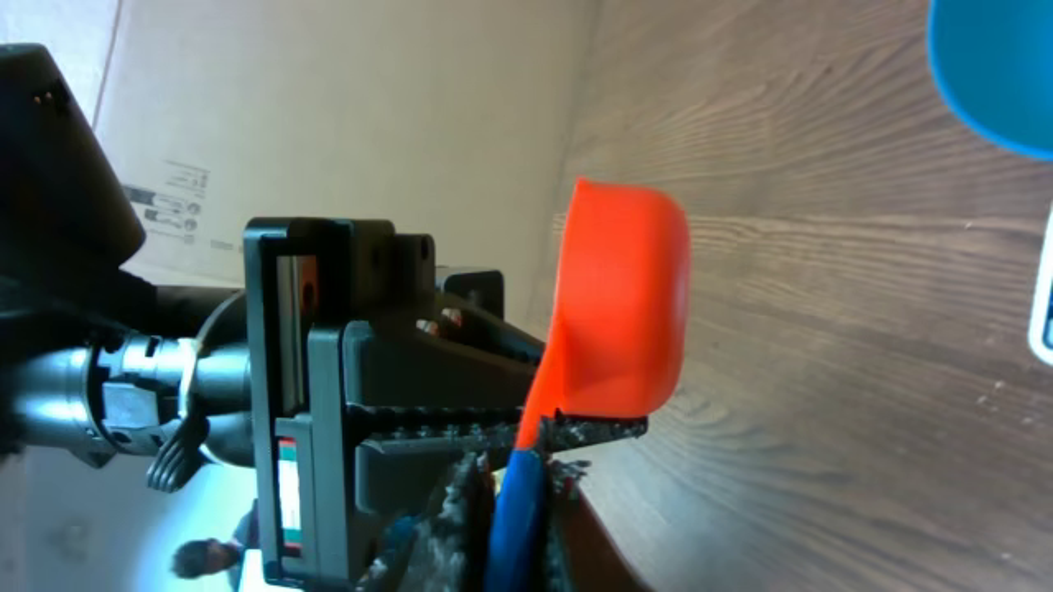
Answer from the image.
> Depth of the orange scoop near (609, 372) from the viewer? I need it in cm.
12.0
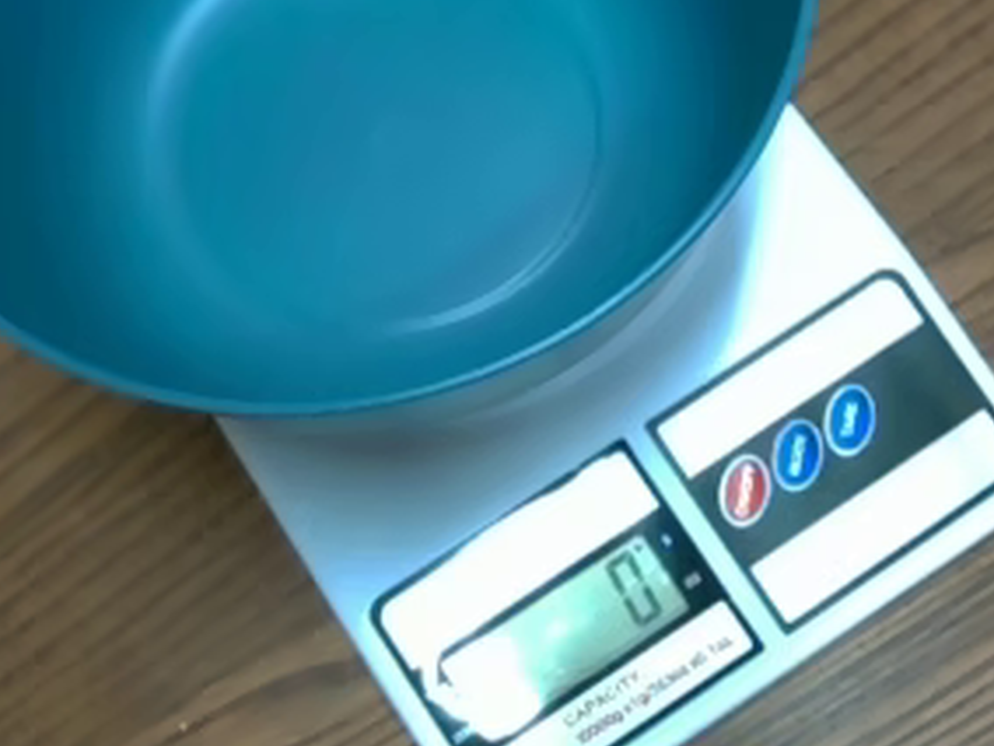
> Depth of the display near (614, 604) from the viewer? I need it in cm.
24.8
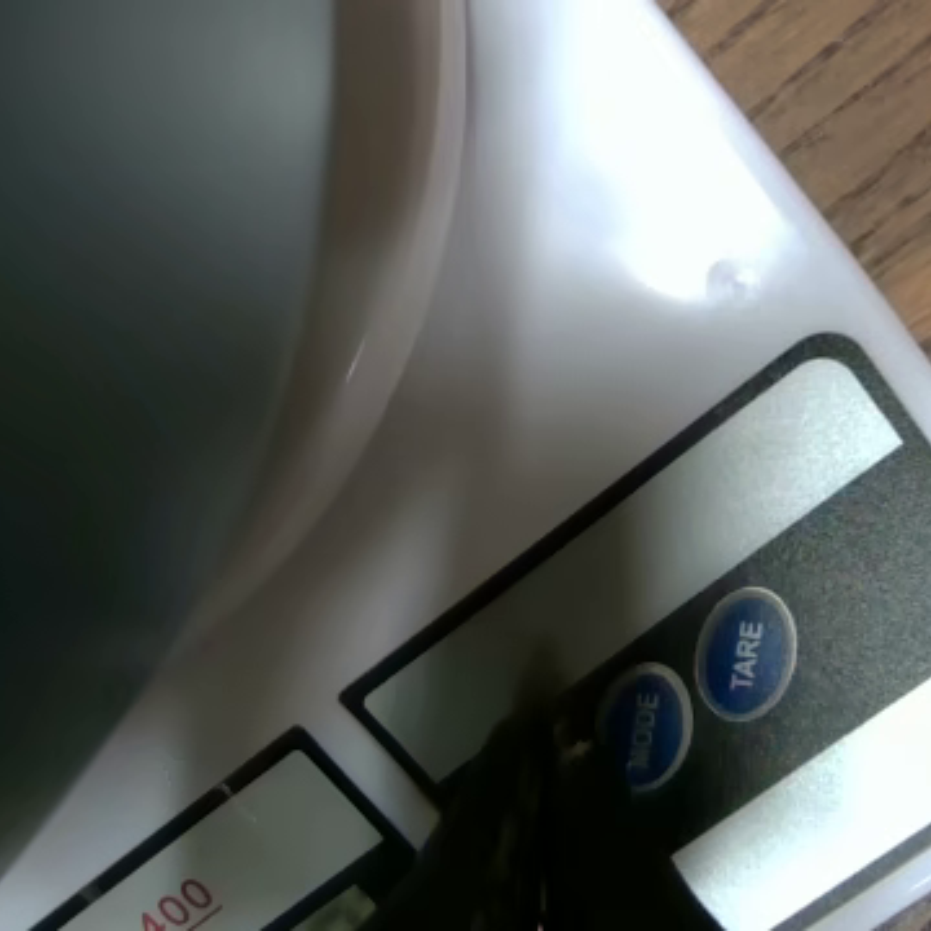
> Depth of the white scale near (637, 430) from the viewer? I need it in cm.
8.9
